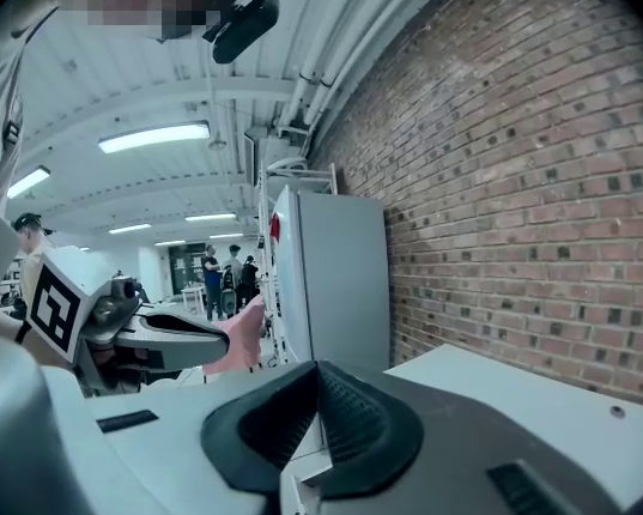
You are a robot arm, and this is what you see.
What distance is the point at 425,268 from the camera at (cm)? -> About 82.8 cm.
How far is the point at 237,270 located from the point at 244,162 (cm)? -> That's roughly 194.0 cm.
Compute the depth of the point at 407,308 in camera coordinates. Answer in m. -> Depth: 0.946 m.
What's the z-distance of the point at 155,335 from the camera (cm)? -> It's roughly 11.4 cm from the lens.
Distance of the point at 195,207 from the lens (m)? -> Estimated at 3.810 m.
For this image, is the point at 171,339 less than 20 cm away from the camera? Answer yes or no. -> yes
